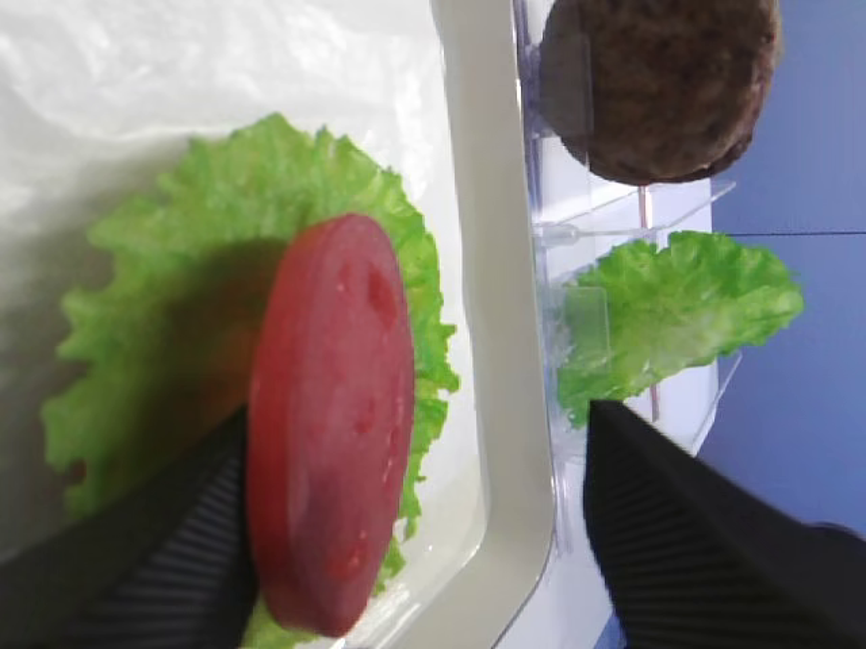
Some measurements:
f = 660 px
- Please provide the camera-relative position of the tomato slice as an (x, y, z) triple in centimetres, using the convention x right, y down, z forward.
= -1.8, 1.8, 11.5
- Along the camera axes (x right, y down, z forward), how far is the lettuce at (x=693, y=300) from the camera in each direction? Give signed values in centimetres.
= 11.4, 0.3, 29.5
